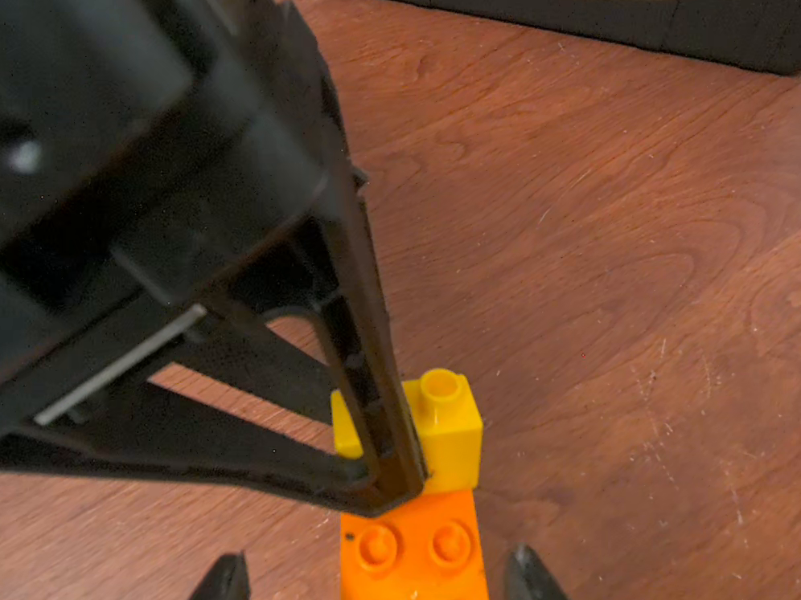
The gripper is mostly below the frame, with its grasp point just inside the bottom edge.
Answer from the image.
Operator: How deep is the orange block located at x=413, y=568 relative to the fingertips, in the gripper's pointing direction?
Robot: 1.1 centimeters
